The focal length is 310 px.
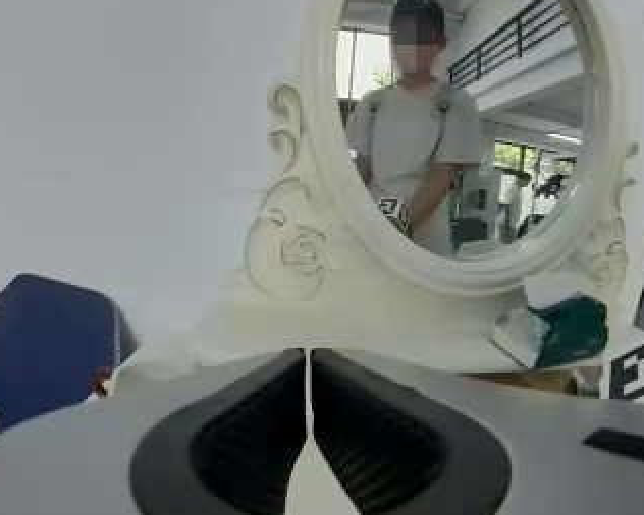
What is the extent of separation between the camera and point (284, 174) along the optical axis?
39.9cm

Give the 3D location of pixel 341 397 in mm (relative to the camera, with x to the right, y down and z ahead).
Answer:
(6, 44, 94)

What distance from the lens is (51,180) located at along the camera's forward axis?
0.423 m

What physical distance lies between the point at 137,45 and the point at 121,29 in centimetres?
5.0

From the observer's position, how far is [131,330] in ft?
1.668

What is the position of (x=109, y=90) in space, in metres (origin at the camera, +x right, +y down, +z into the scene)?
(-0.341, -0.257, 0.377)

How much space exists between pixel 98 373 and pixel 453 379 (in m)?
0.384

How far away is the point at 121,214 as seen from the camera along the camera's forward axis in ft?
1.439

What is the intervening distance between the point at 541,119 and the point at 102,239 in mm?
756

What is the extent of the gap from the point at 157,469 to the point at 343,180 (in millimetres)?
380

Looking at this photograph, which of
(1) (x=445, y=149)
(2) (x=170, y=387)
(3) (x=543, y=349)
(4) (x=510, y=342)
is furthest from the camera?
(1) (x=445, y=149)

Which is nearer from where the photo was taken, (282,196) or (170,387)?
(170,387)

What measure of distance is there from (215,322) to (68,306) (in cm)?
33.3

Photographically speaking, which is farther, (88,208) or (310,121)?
(88,208)

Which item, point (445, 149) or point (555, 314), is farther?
point (445, 149)

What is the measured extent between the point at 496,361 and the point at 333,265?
0.815ft

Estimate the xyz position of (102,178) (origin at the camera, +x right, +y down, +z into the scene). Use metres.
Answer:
(-0.359, -0.119, 0.421)

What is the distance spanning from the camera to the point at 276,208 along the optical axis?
1.344ft

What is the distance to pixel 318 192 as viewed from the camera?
1.324 feet

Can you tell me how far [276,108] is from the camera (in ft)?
1.237

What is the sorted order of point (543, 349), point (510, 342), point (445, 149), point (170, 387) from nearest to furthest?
point (170, 387) → point (543, 349) → point (510, 342) → point (445, 149)

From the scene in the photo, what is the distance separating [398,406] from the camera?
0.073m

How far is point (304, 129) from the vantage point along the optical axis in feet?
1.258
